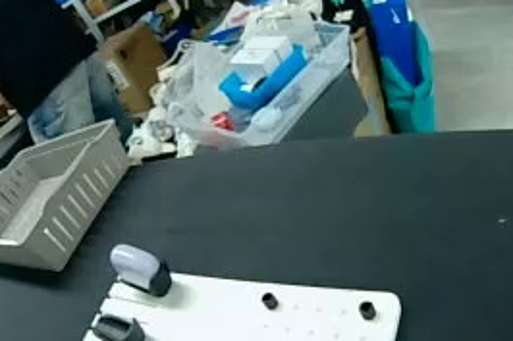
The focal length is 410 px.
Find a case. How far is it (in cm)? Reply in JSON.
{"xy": [139, 266], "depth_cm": 34.4}
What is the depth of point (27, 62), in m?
1.005
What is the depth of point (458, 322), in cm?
25.7
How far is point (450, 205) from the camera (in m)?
0.325
